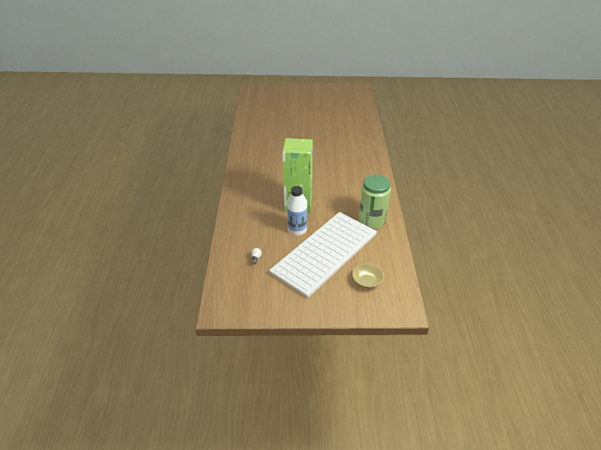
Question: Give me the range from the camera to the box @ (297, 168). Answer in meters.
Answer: 1.36 m.

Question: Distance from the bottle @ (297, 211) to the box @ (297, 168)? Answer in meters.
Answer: 0.12 m.

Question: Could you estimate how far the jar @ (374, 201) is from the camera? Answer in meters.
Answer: 1.34 m.

